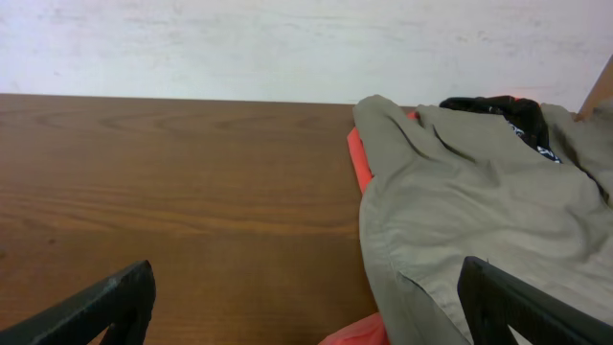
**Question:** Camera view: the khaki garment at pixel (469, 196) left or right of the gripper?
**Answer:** Right

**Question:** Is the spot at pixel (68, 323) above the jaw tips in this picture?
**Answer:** No

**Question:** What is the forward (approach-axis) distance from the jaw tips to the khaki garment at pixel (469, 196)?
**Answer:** About 22.1cm

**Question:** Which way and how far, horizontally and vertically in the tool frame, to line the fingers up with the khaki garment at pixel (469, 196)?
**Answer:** 17.8cm right, 9.2cm down

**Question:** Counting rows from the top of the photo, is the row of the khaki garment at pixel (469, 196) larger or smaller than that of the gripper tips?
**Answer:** Smaller

